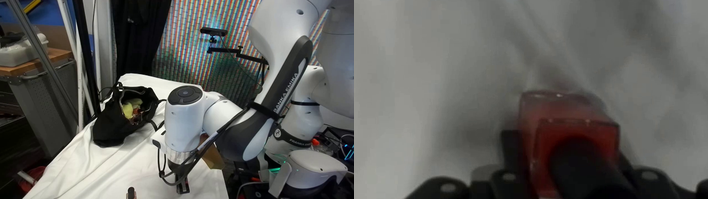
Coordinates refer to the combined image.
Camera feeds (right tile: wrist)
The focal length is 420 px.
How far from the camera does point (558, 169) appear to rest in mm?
128

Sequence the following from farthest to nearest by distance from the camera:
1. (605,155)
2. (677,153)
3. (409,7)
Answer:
(677,153)
(409,7)
(605,155)

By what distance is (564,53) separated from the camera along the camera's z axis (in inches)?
6.70

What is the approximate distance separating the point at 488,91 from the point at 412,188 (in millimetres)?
53

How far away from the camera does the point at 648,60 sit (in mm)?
175

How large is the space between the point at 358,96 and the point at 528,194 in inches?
3.38

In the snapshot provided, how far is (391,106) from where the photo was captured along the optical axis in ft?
0.542

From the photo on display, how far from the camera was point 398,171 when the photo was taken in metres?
0.171

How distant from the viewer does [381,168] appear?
170mm

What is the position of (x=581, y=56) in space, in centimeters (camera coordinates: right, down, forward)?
(2.0, -1.7, 17.1)

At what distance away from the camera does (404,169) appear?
0.563ft

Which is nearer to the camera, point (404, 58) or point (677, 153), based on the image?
point (404, 58)

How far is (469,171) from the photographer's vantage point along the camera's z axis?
0.576 ft

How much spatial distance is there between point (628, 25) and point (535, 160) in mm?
70

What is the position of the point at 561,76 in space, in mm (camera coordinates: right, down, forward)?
(12, -9, 172)

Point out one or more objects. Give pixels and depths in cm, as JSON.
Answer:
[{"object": "red nail polish bottle", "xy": [566, 128], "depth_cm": 13.6}]

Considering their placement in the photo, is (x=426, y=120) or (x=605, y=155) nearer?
(x=605, y=155)

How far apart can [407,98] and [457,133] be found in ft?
0.081
